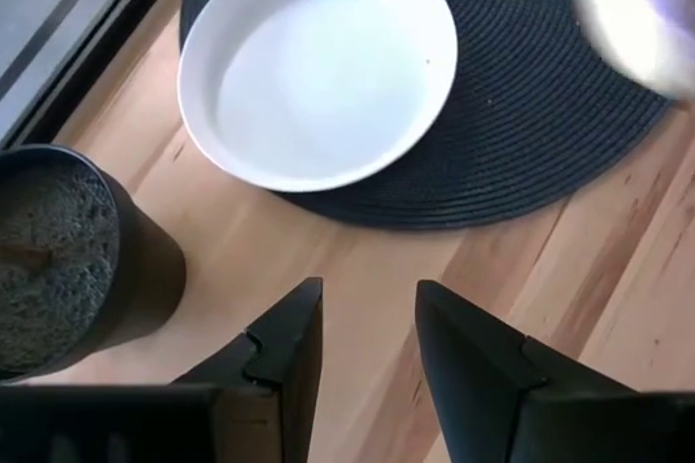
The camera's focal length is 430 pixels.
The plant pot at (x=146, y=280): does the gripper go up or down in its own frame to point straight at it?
down
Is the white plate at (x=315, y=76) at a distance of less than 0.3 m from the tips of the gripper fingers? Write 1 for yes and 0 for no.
1
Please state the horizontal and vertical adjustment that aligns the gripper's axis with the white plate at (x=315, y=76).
0.027 m to the left, 0.051 m up
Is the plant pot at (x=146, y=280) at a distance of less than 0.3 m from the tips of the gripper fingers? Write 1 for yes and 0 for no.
1
